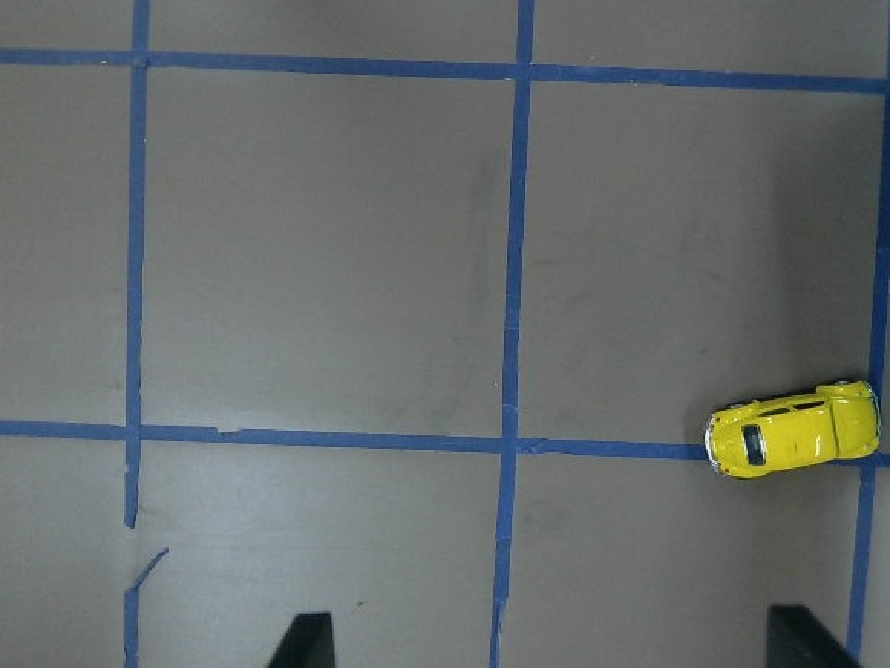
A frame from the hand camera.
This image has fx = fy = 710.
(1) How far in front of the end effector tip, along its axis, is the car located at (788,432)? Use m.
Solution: About 0.278 m.
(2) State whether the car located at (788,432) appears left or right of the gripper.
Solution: Right.
